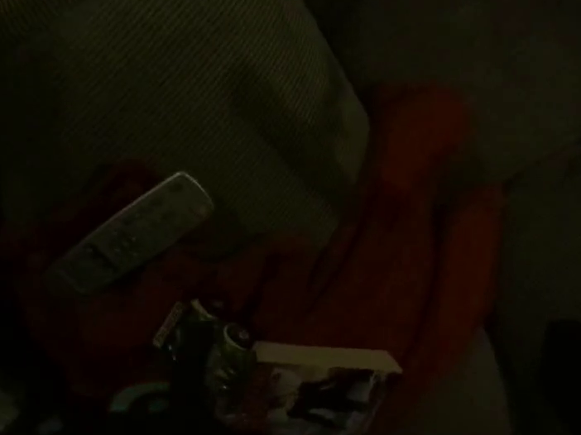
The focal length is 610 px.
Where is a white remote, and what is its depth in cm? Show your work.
Pixel: (145, 228)
Endpoints: (113, 215), (145, 262)
Size in the image = √((145 - 113)² + (262 - 215)²) = 57 px
Physical size ≈ 4.7 cm
Depth = focal length × physical size / size in the image = 610 × 4.7 / 57 = 50.3 cm
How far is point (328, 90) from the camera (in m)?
0.607
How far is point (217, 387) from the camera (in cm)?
50.3
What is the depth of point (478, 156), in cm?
84.1
